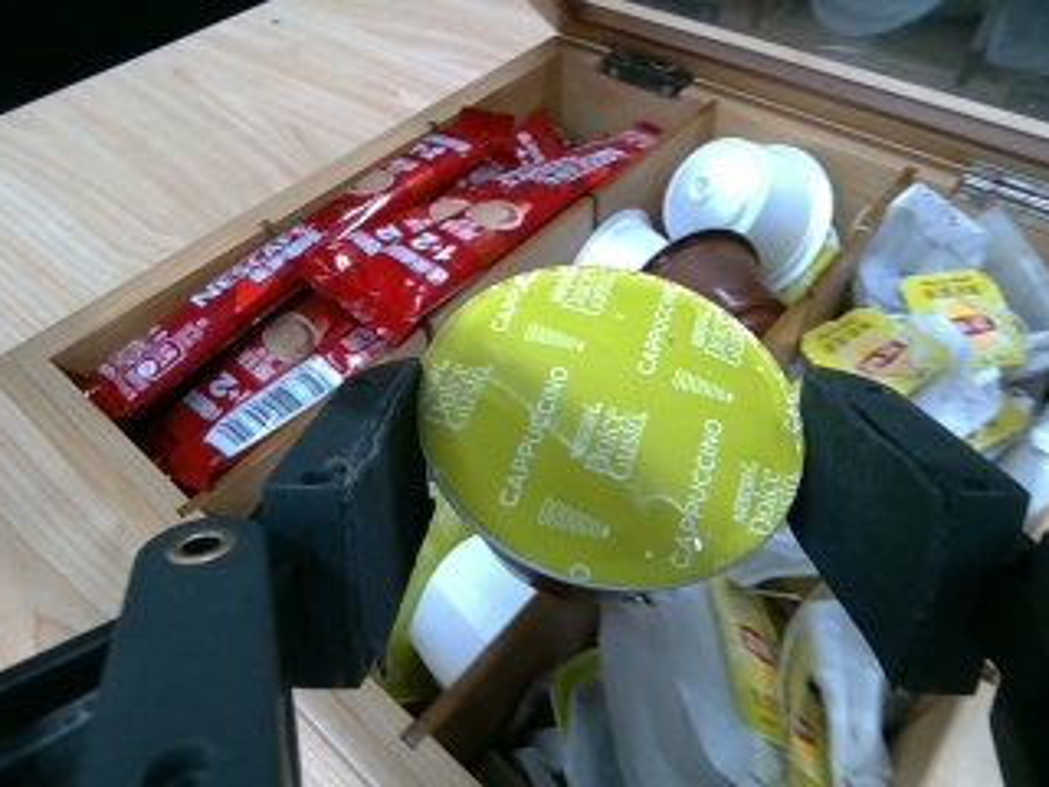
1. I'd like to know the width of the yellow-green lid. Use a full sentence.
The yellow-green lid measures 0.04 m across.
